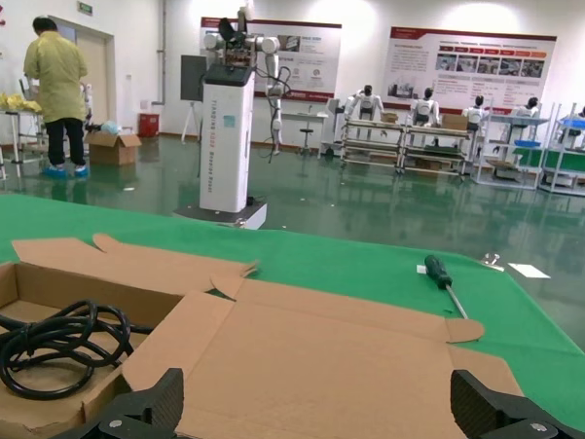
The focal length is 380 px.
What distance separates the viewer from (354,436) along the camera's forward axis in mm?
278

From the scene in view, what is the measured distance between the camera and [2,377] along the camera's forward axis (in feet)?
1.080

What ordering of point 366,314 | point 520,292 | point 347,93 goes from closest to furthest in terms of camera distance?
point 366,314 → point 520,292 → point 347,93

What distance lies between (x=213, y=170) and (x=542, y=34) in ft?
19.950

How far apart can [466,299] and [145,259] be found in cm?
52.2

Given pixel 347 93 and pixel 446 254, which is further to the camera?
pixel 347 93

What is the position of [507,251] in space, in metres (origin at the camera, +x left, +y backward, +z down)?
(-1.820, -3.226, 0.272)

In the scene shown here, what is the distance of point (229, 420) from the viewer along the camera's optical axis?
27.9cm

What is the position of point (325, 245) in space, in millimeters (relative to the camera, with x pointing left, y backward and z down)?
(-67, -778, 53)

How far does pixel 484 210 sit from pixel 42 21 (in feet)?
17.113

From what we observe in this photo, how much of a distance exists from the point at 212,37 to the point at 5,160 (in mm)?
3588

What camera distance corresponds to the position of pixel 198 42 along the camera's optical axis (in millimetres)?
6787

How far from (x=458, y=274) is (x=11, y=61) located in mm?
6166

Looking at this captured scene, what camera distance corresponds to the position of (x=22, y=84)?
16.038 feet

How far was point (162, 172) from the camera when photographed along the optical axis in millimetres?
5014

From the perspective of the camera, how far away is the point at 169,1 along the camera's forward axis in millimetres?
6680

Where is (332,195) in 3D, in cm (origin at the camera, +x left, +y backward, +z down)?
(-45.9, -442.9, -28.1)

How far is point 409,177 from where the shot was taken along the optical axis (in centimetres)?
569.6

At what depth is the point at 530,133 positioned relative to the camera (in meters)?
5.830

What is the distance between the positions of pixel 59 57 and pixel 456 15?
568.8 cm

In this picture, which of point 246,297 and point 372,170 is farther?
point 372,170

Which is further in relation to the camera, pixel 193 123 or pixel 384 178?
pixel 193 123

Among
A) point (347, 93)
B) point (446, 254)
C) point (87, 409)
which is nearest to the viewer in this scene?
point (87, 409)
